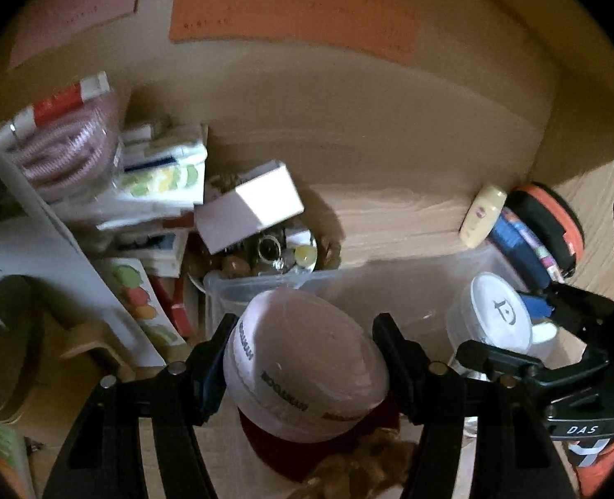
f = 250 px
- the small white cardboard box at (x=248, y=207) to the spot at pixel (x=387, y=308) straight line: 150mm
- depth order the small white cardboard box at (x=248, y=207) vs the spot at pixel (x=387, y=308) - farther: the spot at pixel (x=387, y=308)
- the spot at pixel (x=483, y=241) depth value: 343mm
